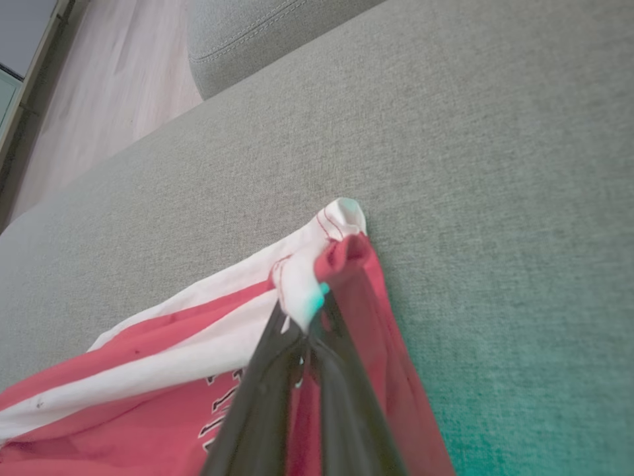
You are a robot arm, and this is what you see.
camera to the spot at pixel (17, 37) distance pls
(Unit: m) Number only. 1.759
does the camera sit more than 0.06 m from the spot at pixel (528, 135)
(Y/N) Y
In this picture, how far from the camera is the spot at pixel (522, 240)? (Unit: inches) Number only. 4.3
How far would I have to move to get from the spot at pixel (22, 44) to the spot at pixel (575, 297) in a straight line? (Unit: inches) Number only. 105.3
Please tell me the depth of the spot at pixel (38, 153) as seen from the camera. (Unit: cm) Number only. 167.8
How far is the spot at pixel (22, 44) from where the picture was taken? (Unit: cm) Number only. 178.1
